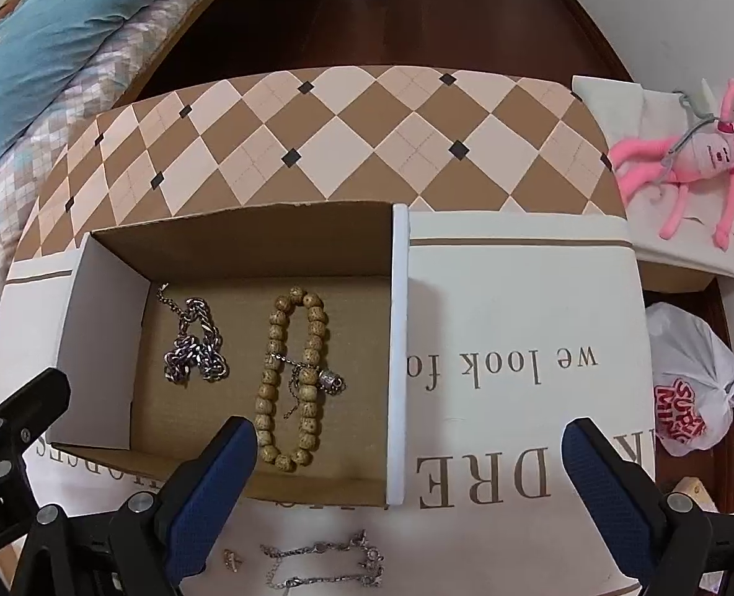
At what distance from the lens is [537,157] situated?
25.1cm

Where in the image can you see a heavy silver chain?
[198, 342]

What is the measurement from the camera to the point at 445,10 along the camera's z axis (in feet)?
3.589

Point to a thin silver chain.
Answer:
(325,565)

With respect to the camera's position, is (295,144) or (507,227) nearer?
(507,227)

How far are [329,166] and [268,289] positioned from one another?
0.326 feet

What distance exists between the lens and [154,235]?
184 millimetres

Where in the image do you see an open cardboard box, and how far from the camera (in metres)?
[101, 289], 0.190 metres

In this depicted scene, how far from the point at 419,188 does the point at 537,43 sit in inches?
48.00

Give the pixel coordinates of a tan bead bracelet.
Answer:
(291, 376)

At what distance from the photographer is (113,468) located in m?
0.137

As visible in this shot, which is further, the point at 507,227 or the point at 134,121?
the point at 134,121

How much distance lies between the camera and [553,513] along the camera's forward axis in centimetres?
16.7

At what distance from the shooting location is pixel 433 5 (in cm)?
111.3

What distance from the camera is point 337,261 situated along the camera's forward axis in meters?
0.210

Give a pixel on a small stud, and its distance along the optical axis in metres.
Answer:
[230,560], 0.174 metres

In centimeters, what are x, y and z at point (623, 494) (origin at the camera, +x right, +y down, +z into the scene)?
(5.6, 4.4, 6.2)

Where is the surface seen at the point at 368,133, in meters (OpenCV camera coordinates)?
(-0.001, -0.124, 0.270)

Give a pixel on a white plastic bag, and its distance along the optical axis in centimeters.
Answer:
(690,382), 42.7 centimeters

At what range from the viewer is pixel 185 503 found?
0.225ft

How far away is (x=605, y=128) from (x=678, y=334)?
0.402 m

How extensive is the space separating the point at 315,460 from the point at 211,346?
91 mm
